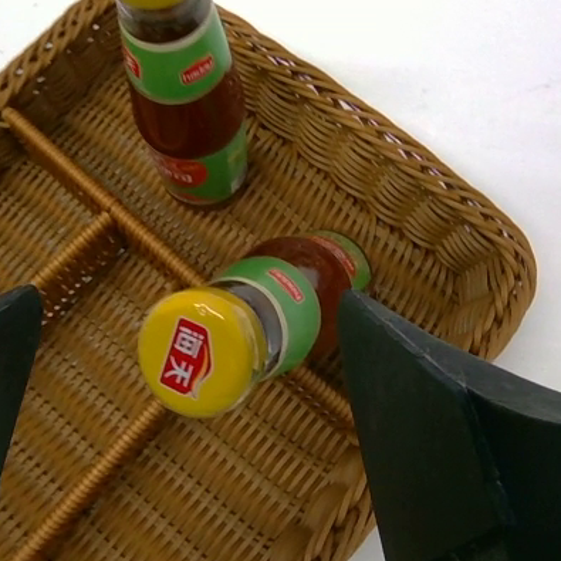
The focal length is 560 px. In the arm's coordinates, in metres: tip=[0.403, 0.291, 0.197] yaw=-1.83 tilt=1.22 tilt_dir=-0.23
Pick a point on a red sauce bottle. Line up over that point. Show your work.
Red sauce bottle: pixel (186, 93)
Where the gripper would land: (186, 302)
Error right in the image ≈ -0.006 m
Error up in the image ≈ 0.090 m
Image right, in the arm's axes = (cos(yaw), sin(yaw)) = (cos(-1.83), sin(-1.83)) = (-0.256, -0.967)
Image up, in the arm's axes = (-sin(yaw), cos(yaw)) = (0.967, -0.256)
Move = error right * image right + error up * image up = -0.006 * (-0.256, -0.967) + 0.090 * (0.967, -0.256) = (0.089, -0.017) m
New position = tip + move = (0.403, 0.291) + (0.089, -0.017) = (0.492, 0.274) m
Length of the move = sqrt(0.089^2 + (-0.017)^2) = 0.091 m
Lined up before moving (within 0.02 m)? 0.091 >= 0.02, so no
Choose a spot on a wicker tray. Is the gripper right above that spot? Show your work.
Wicker tray: pixel (34, 186)
Where the gripper would land: (186, 302)
Error right in the image ≈ -0.117 m
Error up in the image ≈ 0.110 m
Image right, in the arm's axes = (cos(yaw), sin(yaw)) = (cos(-1.83), sin(-1.83)) = (-0.256, -0.967)
Image up, in the arm's axes = (-sin(yaw), cos(yaw)) = (0.967, -0.256)
Move = error right * image right + error up * image up = -0.117 * (-0.256, -0.967) + 0.110 * (0.967, -0.256) = (0.136, 0.085) m
New position = tip + move = (0.403, 0.291) + (0.136, 0.085) = (0.539, 0.376) m
Length of the move = sqrt(0.136^2 + 0.085^2) = 0.160 m
Lined up (within 0.02 m)? 0.160 >= 0.02, so no
